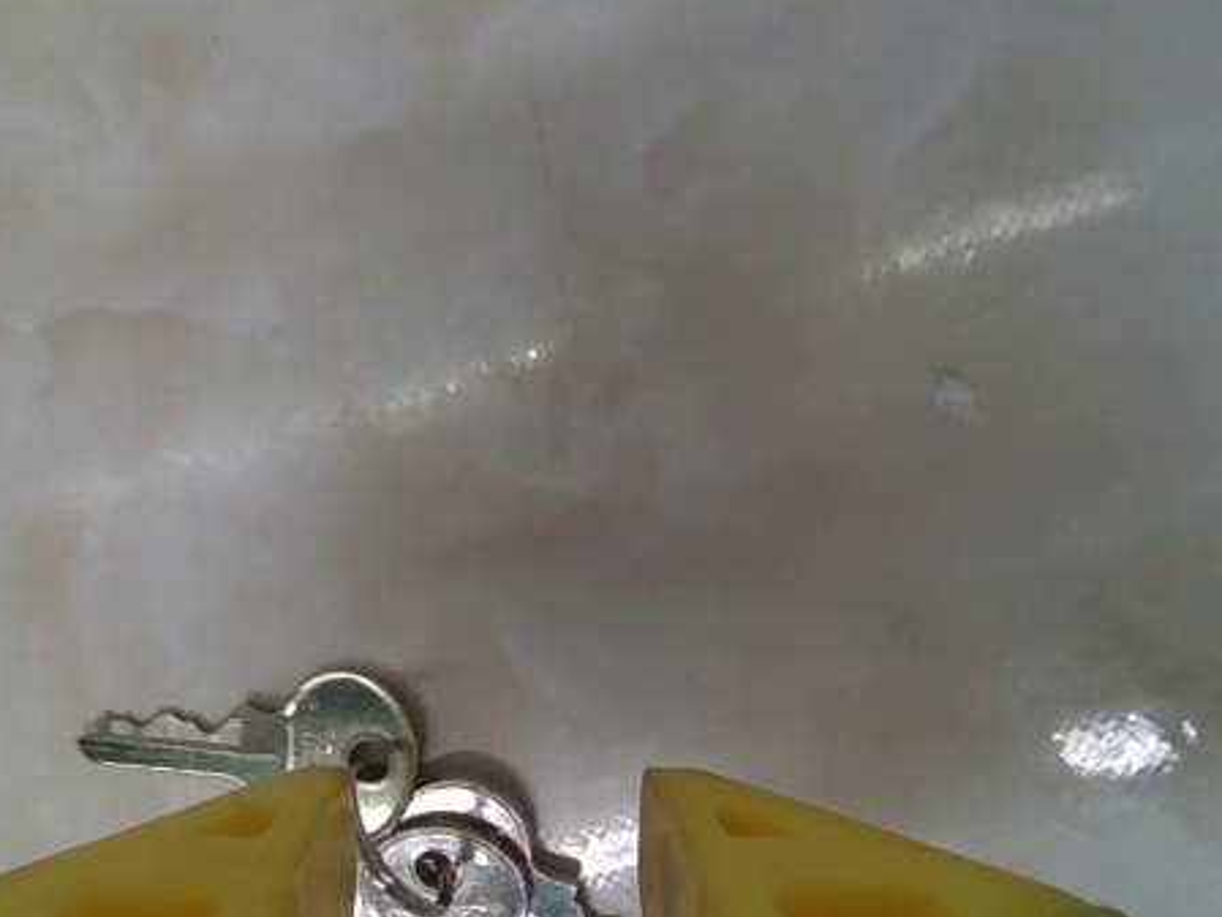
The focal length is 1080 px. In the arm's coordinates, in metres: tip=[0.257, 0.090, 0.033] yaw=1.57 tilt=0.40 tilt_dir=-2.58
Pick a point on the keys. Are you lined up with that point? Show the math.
Keys: at (322, 722)
Spot straight below the gripper: (548, 707)
Gap right in the image ~ -0.026 m
Gap up in the image ~ -0.004 m
Image right, in the arm's axes = (cos(yaw), sin(yaw)) = (cos(1.57), sin(1.57)) = (0.001, 1.000)
Image up, in the arm's axes = (-sin(yaw), cos(yaw)) = (-1.000, 0.001)
Move = gap right * image right + gap up * image up = -0.026 * (0.001, 1.000) + (-0.004) * (-1.000, 0.001) = (0.004, -0.026) m
New position = tip + move = (0.257, 0.090) + (0.004, -0.026) = (0.261, 0.064) m
Distance to move = sqrt(0.004**2 + (-0.026)**2) = 0.026 m
Lined up (within 0.02 m)? 0.026 >= 0.02, so no
